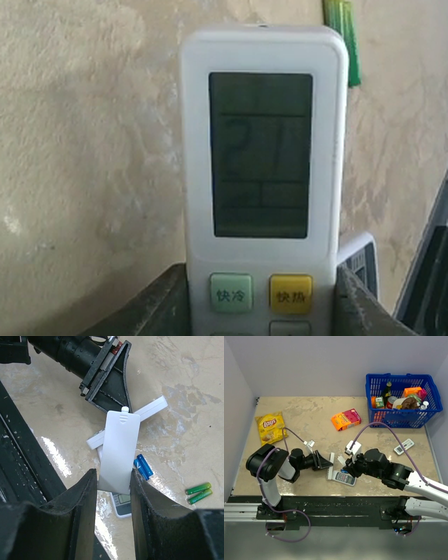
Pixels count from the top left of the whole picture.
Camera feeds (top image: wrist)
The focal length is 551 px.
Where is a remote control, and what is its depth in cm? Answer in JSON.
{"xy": [261, 130], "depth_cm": 11.6}
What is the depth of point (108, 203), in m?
0.139
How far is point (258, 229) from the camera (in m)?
0.127
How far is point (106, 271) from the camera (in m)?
0.138
